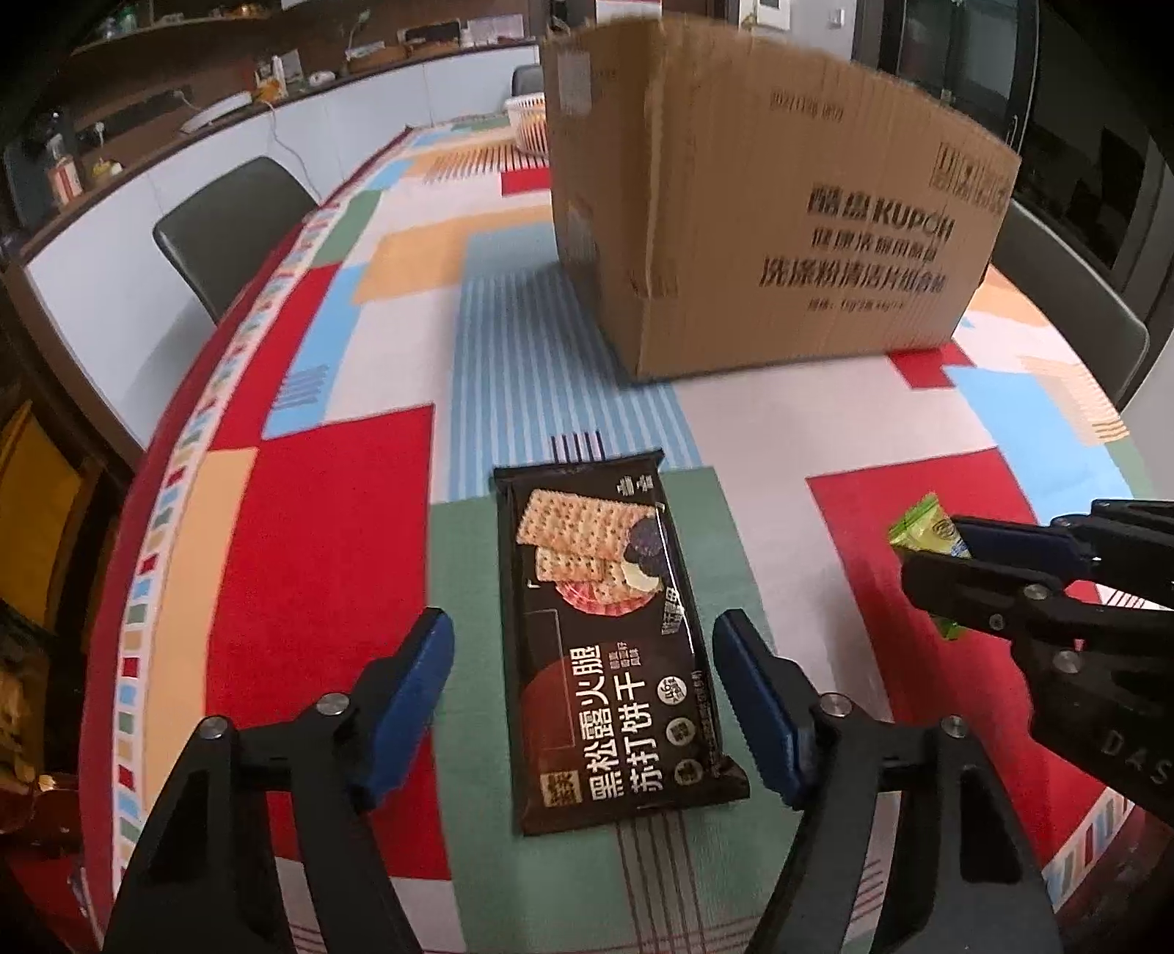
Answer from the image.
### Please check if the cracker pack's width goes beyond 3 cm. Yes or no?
yes

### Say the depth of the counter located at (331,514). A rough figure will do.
~16 cm

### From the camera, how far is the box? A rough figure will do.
~13 cm

